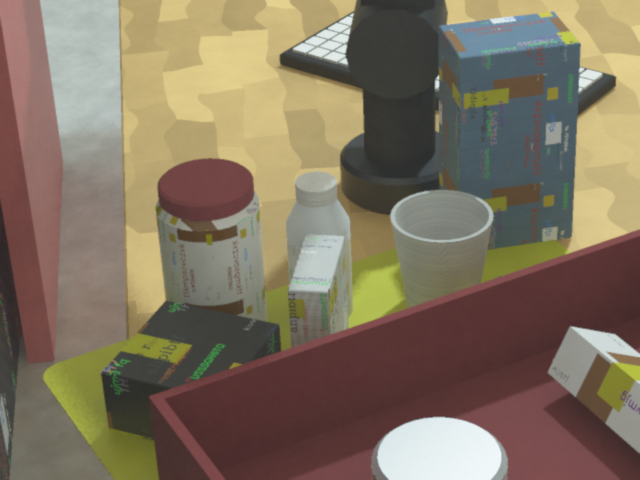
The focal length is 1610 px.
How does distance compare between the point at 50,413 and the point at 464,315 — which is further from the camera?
the point at 50,413

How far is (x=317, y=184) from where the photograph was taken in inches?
45.48

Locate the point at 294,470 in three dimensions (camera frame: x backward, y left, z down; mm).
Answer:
(-1051, 17, 151)

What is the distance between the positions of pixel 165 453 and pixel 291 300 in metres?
0.144

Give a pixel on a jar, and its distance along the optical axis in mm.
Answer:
(212, 238), 1117 mm

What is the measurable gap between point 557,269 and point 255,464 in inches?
9.90

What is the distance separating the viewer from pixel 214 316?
3.692 ft

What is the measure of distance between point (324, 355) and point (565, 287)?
7.58 inches

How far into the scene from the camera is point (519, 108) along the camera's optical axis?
3.992ft

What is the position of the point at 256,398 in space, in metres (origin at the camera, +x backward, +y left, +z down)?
(-1.041, 0.041, 0.103)

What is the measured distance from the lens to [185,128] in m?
1.482

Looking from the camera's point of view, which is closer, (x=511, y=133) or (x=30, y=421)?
(x=511, y=133)

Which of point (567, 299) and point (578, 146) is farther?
point (578, 146)

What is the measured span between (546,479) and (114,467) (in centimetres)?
28.4

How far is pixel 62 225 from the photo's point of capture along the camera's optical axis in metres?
2.951

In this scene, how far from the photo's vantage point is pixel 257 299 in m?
1.165

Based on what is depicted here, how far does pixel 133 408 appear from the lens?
107.9cm

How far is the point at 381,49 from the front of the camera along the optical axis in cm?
126.0
